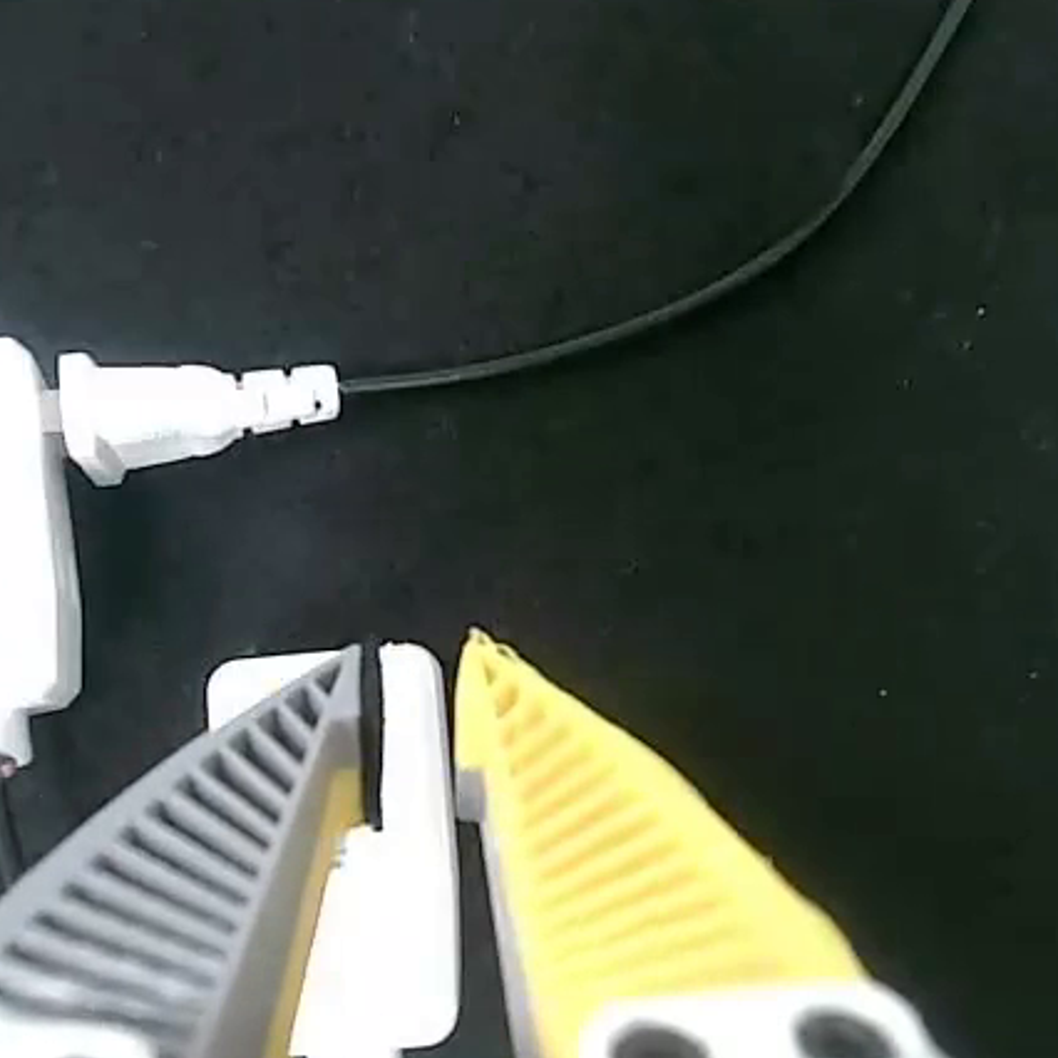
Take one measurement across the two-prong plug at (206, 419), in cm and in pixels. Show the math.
Physical span ≈ 3.9 cm
Edge pixels: (60, 419), (326, 419)
Apparent span = 326 − 60 = 266 px
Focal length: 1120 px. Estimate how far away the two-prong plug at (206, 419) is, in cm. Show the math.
Distance = focal length × physical span ÷ apparent span = 1120 × 3.9 ÷ 266 = 16.4 cm
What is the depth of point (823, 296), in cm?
17.8
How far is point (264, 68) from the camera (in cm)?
19.5
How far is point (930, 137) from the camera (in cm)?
18.3
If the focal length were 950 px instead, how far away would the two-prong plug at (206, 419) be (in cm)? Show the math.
Distance = focal length × physical span ÷ apparent span = 950 × 3.9 ÷ 266 = 13.9 cm
